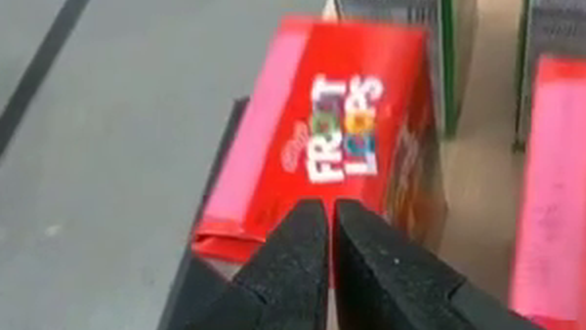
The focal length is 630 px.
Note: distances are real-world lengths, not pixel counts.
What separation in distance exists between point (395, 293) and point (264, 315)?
0.016 meters

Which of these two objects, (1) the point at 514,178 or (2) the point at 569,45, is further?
(1) the point at 514,178

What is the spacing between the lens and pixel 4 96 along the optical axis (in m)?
1.566

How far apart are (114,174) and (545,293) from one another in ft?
4.329

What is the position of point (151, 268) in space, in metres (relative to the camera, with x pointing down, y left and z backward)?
(0.198, 0.275, -1.232)

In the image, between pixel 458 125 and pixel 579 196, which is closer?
pixel 579 196

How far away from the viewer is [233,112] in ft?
4.521

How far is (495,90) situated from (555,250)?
0.558 feet

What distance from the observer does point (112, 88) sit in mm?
1495

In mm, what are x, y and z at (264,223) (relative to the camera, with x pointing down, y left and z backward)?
(13, 7, -145)

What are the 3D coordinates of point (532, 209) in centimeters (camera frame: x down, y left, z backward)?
(0.9, -4.9, -13.3)

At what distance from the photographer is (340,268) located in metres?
0.093

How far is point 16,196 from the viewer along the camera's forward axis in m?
1.404

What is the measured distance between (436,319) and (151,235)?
124.7 centimetres

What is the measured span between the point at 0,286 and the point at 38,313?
4.73 inches

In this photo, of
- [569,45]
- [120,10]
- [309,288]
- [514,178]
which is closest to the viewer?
[309,288]

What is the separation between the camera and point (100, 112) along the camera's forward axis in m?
1.470

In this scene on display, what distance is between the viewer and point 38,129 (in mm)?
1486

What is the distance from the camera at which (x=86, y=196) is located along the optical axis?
1.358m

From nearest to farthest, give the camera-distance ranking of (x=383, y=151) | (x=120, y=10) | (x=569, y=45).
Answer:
(x=383, y=151) → (x=569, y=45) → (x=120, y=10)

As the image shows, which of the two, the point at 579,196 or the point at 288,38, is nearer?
the point at 579,196

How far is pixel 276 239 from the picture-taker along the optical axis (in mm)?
88

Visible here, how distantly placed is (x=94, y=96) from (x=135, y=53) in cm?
14.7
